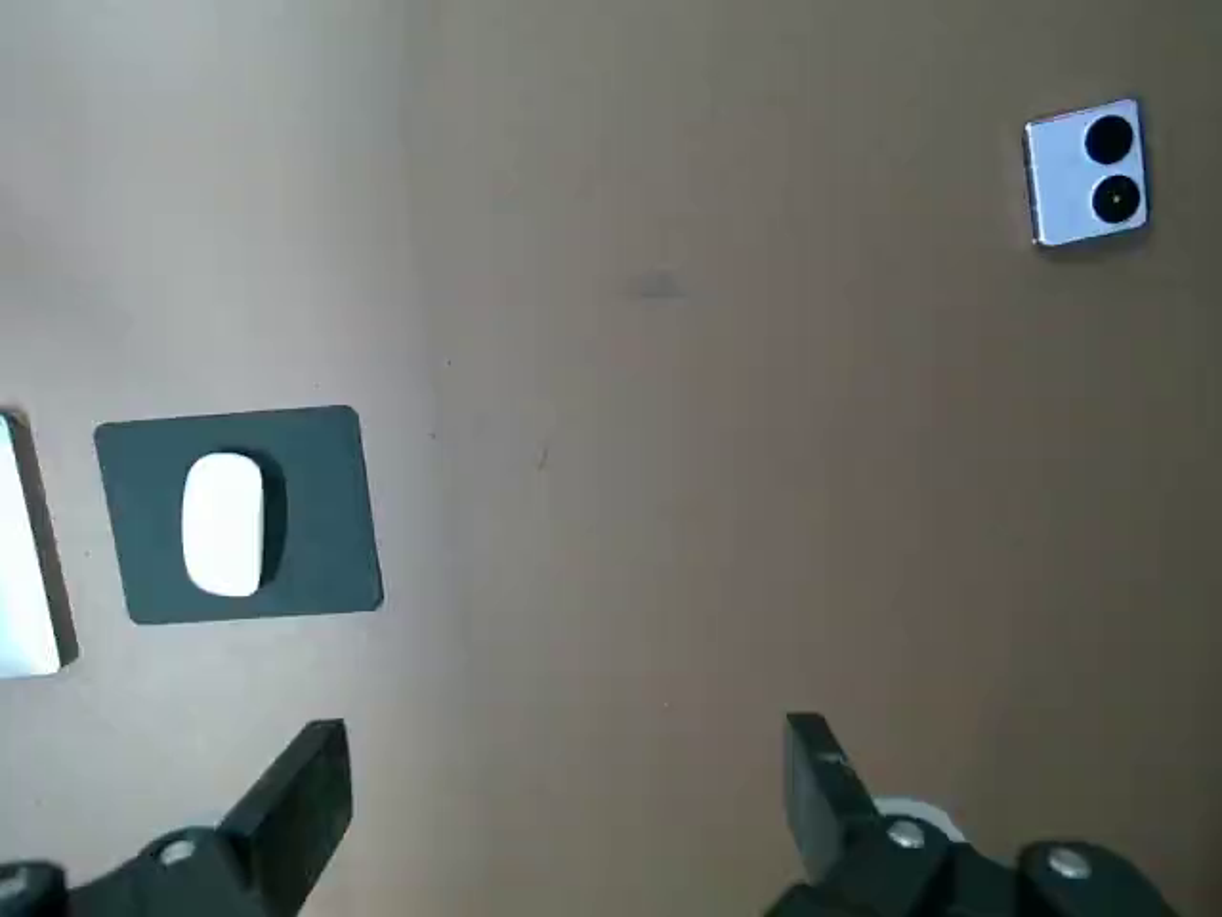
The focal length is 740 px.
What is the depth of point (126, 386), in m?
0.56
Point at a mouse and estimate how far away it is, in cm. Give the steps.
Position in the image: (222, 491)
Edges: (223, 453), (223, 595)
Size in the image = 595 - 453 = 142 px
Physical size ≈ 10.8 cm
Distance = focal length × physical size / size in the image = 740 × 10.8 / 142 = 56.3 cm
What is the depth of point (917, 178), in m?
0.53
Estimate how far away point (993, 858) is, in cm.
61.1
